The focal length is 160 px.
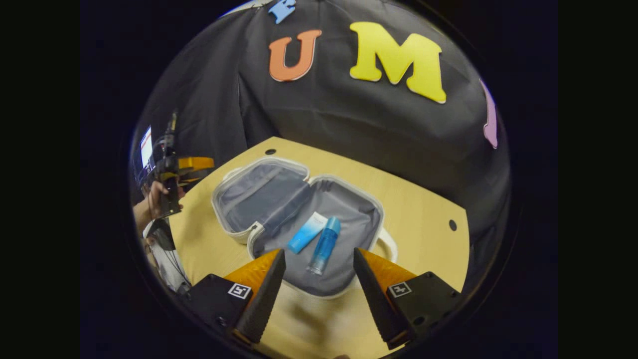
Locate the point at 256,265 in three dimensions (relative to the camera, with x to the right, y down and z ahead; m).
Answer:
(-0.050, 0.065, 0.112)

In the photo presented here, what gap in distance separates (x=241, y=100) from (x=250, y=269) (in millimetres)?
733

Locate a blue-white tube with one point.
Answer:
(307, 232)

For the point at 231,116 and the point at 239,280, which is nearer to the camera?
the point at 239,280

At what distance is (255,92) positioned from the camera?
50.9 centimetres

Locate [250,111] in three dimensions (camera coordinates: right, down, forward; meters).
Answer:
(-0.300, -0.411, 0.590)

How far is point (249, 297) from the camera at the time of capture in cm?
6.9

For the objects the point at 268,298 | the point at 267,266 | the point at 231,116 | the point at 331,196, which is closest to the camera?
the point at 268,298

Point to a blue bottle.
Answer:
[324,245]

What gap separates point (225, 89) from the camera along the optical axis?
1.579 ft

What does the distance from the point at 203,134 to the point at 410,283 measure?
986 mm

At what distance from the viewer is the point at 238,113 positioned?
1.931ft

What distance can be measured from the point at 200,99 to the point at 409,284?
37.75 inches

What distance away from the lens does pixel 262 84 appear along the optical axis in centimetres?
47.9

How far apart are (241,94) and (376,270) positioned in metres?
0.773

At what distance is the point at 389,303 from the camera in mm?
66

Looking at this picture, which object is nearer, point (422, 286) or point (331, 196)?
point (422, 286)

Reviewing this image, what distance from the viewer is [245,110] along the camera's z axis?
1.907 ft

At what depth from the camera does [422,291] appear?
0.063 meters
